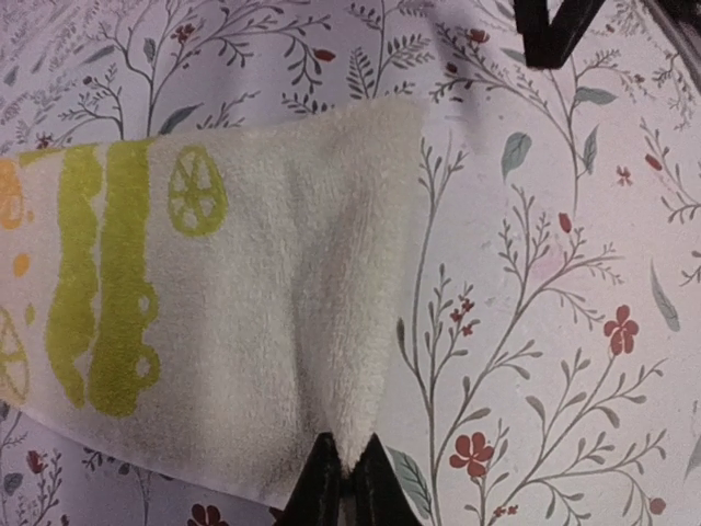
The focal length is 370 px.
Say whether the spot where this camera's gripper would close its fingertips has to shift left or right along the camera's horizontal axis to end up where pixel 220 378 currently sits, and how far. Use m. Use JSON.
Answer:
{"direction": "left", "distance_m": 0.039}

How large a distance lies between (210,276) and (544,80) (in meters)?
0.171

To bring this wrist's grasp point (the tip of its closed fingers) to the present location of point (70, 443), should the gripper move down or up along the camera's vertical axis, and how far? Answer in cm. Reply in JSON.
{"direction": "down", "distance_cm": 2.6}

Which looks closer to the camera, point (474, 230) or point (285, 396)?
point (285, 396)

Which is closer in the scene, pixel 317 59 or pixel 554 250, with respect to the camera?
pixel 554 250

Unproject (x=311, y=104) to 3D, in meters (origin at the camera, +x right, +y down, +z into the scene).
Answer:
(-0.015, -0.066, 0.152)

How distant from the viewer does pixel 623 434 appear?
102mm

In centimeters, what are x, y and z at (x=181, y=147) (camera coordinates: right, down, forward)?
(-6.2, -4.1, 12.7)

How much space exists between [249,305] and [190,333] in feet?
0.073

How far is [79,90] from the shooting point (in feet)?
0.570

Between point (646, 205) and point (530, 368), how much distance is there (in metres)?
0.094

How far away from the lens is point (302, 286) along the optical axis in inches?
4.40

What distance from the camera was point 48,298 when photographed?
11.5cm

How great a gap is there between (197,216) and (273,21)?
0.126 m

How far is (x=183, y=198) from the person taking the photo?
122 millimetres

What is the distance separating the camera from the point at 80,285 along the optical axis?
0.381ft

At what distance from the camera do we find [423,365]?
11.7 cm

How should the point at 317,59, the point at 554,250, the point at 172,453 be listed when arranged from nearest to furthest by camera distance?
the point at 172,453 < the point at 554,250 < the point at 317,59

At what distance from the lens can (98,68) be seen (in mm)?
178

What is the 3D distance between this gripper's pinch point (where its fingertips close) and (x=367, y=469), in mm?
23

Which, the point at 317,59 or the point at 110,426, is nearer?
the point at 110,426

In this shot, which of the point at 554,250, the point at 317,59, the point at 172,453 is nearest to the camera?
the point at 172,453

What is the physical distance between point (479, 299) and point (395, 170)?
0.172 feet

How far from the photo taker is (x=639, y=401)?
0.105 meters

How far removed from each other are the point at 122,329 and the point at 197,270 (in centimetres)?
3.6

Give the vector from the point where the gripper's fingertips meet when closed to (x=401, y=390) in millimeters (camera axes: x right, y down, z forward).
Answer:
(17, -9, 22)

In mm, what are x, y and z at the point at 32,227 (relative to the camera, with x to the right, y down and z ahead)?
(-139, -13, 124)
